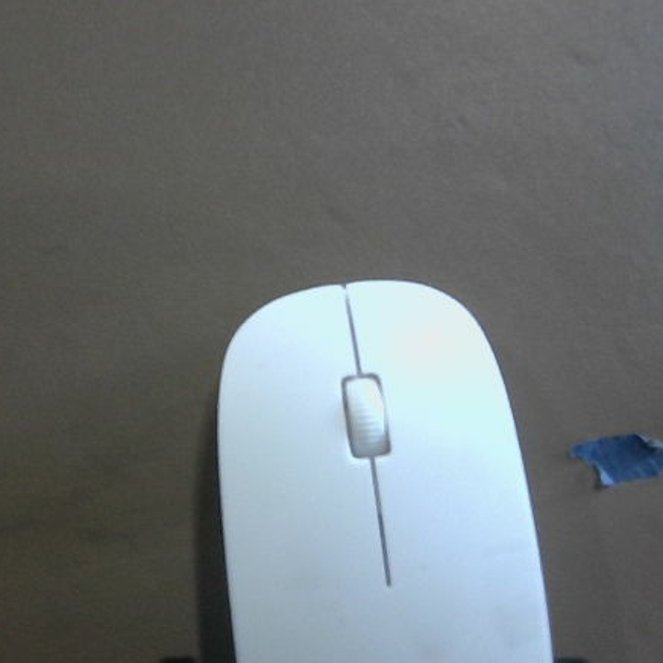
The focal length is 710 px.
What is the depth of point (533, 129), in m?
0.158
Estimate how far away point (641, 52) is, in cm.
16.0
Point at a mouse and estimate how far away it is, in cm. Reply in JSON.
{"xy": [380, 534], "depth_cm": 12.3}
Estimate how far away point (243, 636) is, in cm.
12.2
